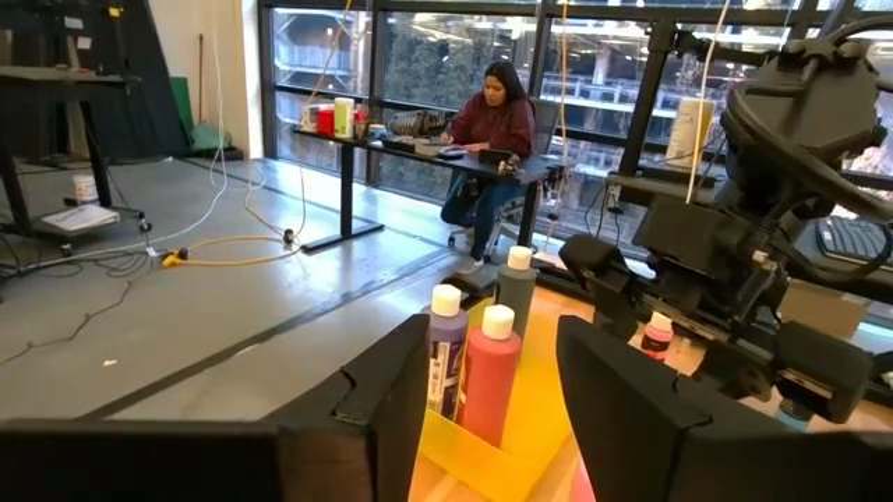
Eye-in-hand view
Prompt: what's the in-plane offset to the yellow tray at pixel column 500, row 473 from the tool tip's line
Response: Right 3.3 cm; down 26.1 cm.

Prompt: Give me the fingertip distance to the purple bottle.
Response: 32.3 cm.

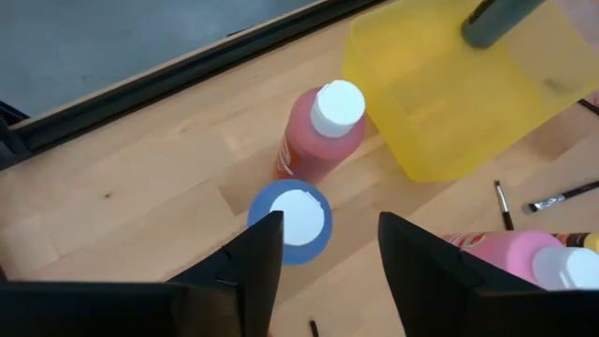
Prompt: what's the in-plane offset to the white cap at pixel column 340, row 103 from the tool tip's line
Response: Right 1.0 cm; up 3.4 cm.

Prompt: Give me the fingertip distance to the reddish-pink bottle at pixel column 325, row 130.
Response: 8.1 cm.

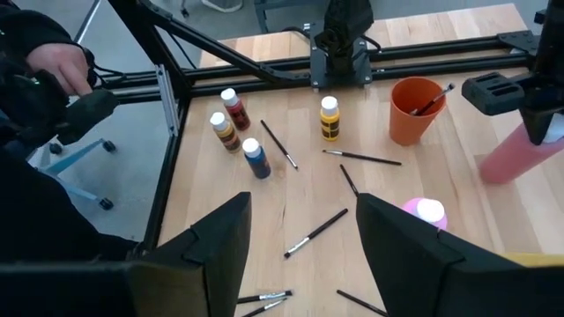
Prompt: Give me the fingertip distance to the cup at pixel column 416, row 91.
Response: 44.5 cm.

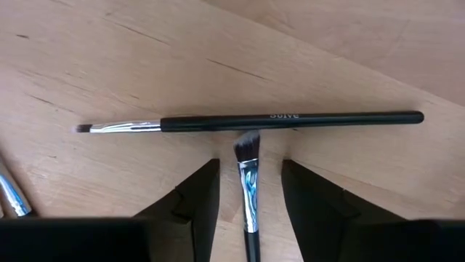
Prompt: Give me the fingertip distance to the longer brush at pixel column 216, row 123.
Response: 2.9 cm.

